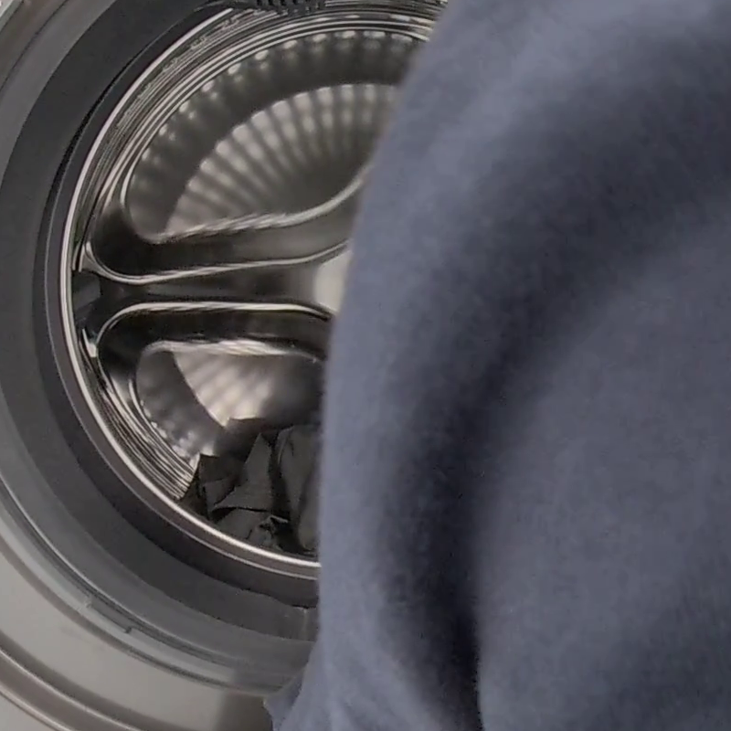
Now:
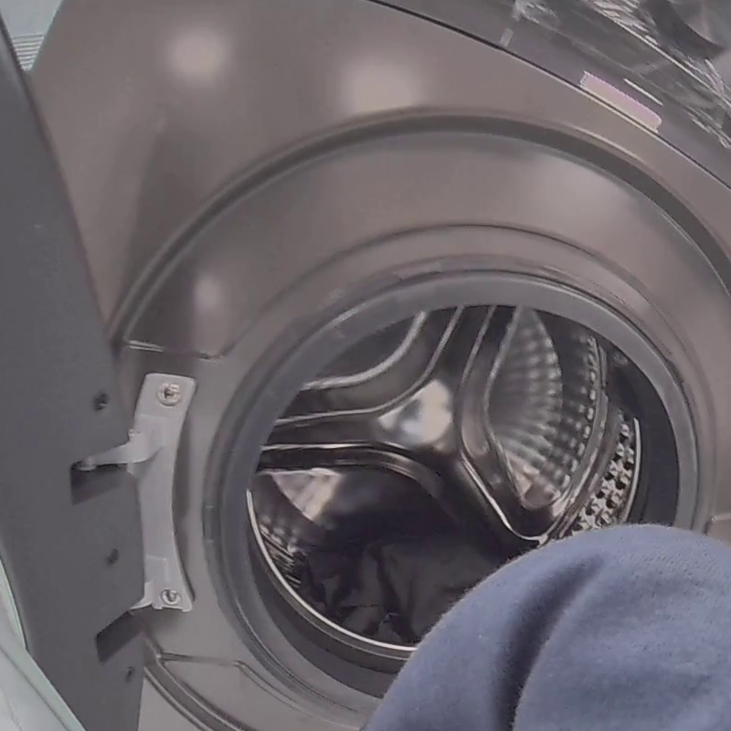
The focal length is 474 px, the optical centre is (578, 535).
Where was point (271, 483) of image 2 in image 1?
[170, 364]
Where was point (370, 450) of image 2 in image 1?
[296, 317]
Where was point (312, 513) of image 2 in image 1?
[221, 414]
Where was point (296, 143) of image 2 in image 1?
out of view
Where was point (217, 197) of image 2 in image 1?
out of view
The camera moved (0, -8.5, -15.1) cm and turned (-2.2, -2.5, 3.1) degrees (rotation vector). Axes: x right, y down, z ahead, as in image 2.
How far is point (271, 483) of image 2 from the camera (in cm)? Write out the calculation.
In image 1: (170, 364)
Lens distortion: too large to triangulate
Estimated depth ≈ 47.8 cm
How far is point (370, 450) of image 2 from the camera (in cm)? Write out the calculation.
In image 1: (296, 317)
Lens distortion: too large to triangulate
Estimated depth ≈ 49.8 cm
